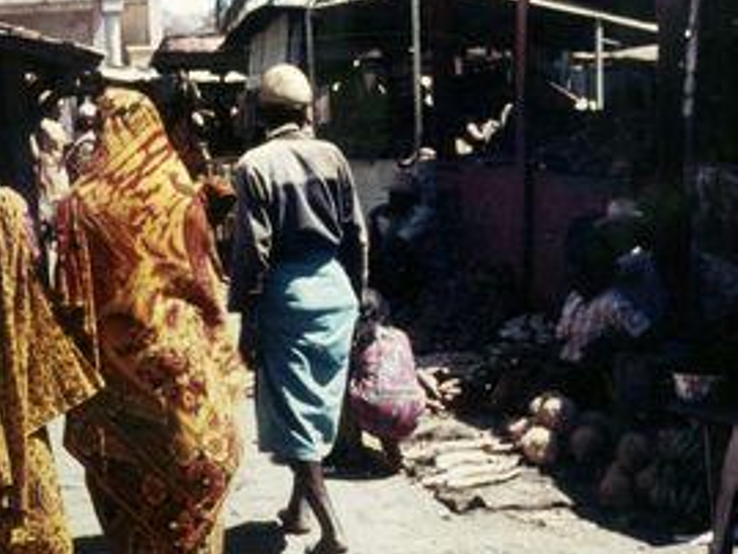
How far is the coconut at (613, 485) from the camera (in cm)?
640.6
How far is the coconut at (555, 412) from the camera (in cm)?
735.9
